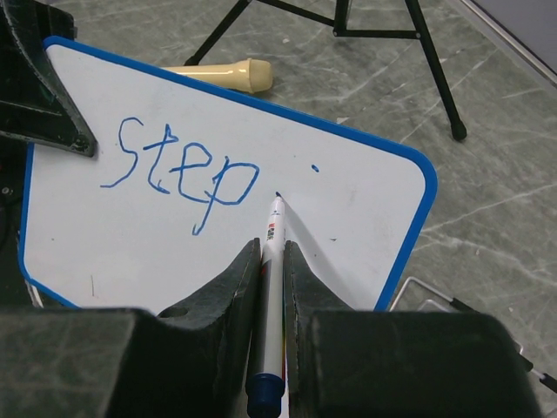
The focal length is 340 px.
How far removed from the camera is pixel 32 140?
25.5 cm

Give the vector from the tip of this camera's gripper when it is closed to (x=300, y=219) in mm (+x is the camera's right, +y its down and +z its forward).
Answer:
(15, -11, 57)

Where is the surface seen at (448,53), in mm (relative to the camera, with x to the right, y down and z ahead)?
(263, -247, 545)

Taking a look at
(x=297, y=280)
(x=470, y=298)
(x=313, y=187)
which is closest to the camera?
(x=297, y=280)

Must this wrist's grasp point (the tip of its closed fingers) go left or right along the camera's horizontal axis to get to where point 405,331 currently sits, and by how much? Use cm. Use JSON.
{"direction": "right", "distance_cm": 1.7}

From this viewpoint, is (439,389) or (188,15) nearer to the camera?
(439,389)

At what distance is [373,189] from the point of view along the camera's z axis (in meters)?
0.188

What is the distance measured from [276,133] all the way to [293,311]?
14.3 centimetres

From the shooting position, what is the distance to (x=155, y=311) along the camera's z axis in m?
0.264

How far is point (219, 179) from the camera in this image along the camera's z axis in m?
0.225

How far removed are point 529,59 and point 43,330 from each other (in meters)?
0.693

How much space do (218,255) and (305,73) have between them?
0.402 meters

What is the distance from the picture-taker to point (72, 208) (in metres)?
0.271

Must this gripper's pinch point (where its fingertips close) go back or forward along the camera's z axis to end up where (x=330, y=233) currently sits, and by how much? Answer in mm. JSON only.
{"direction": "forward", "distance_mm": 52}

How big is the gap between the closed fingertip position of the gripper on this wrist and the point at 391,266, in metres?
0.080

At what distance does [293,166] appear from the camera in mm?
203

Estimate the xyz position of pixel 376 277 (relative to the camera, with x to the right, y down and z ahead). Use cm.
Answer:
(5.2, 4.0, 19.7)

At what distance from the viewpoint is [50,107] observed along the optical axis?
0.247 metres

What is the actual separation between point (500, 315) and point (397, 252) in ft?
1.059

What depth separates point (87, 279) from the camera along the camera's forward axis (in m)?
0.279

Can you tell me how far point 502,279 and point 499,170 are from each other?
0.153m

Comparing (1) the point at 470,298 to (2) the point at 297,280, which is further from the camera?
(1) the point at 470,298

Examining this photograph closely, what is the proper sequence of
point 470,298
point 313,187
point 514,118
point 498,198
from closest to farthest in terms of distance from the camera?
point 313,187, point 470,298, point 498,198, point 514,118

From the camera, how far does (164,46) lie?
1.894 feet

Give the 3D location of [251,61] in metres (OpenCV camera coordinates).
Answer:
(-0.048, -0.212, 0.497)

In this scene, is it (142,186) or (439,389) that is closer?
(439,389)

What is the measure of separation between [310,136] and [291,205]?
0.140ft
